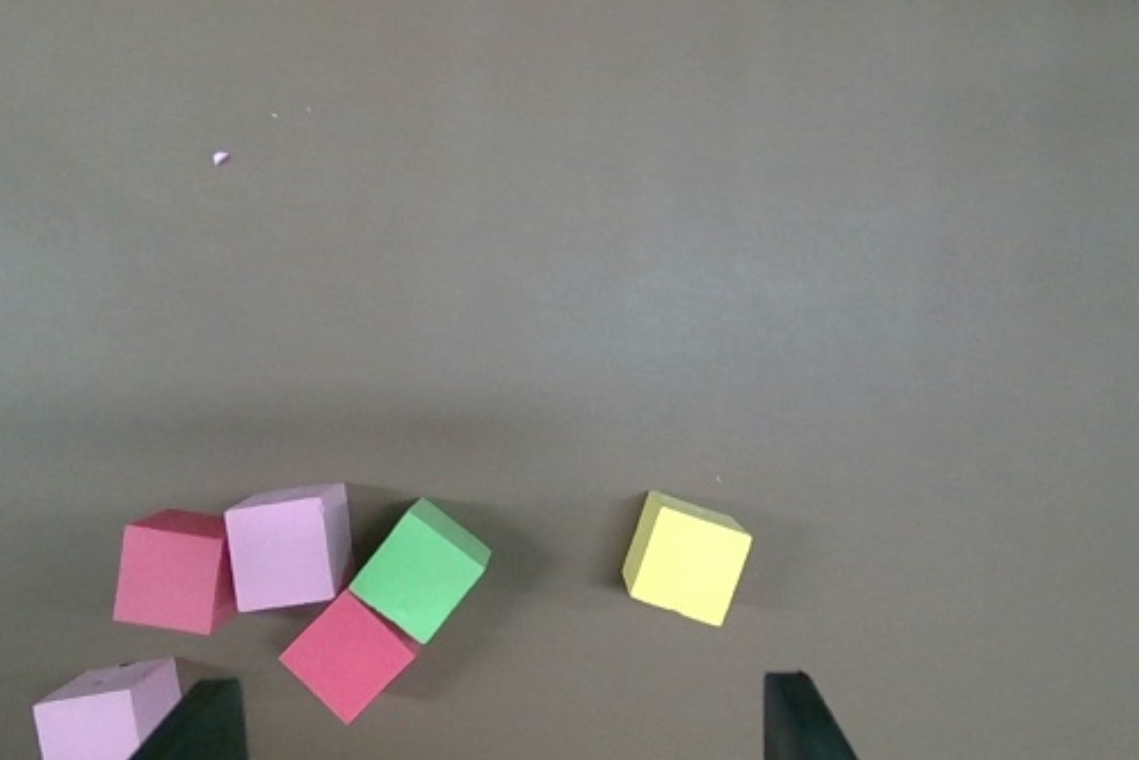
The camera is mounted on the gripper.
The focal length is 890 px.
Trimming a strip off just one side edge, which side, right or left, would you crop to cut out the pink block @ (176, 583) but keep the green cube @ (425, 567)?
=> left
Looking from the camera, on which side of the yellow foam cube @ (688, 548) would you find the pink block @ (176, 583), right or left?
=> left
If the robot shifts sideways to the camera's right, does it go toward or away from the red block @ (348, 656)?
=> away from
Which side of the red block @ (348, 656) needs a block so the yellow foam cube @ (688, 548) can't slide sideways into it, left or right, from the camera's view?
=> right
